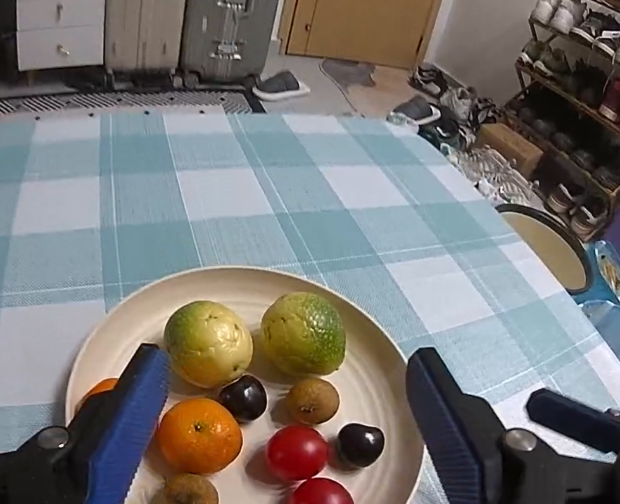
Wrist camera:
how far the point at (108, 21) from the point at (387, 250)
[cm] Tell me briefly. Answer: ~144 cm
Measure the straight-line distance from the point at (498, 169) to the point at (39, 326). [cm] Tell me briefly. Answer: Roughly 150 cm in a straight line.
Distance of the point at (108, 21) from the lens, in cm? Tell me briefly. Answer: Maybe 127 cm.
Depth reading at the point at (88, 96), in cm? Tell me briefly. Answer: Its depth is about 137 cm.
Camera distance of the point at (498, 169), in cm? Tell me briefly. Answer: Around 143 cm.
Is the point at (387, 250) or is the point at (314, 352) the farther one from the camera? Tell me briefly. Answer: It would be the point at (387, 250).
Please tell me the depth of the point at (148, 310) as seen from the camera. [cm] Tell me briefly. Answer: The camera is 25 cm from the point at (148, 310).
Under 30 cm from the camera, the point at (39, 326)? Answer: Yes.
